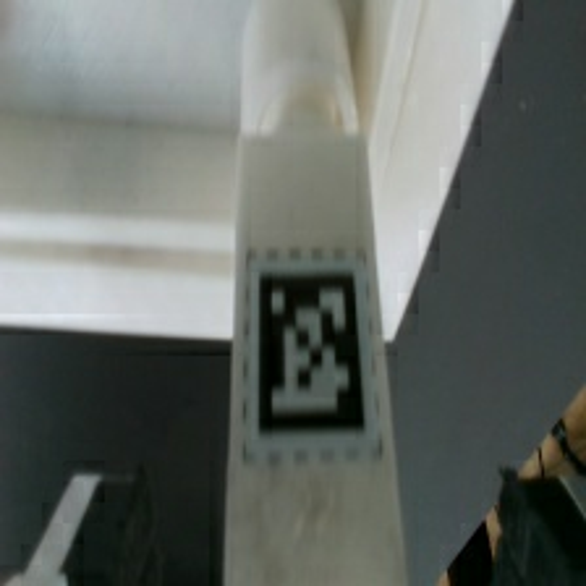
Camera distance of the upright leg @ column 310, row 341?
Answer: Roughly 0.083 metres.
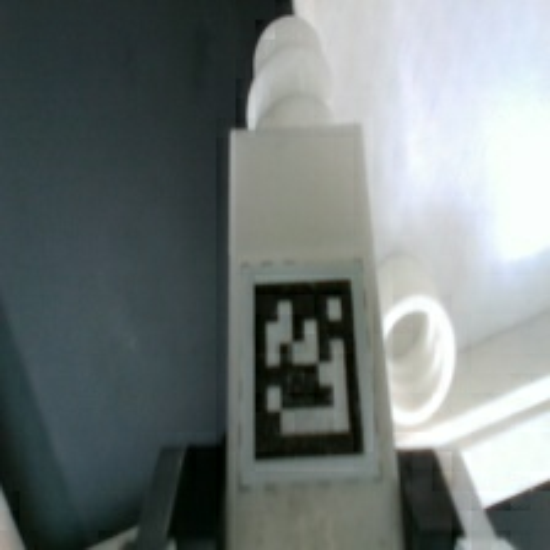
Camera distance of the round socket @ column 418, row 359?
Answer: Roughly 0.170 metres.
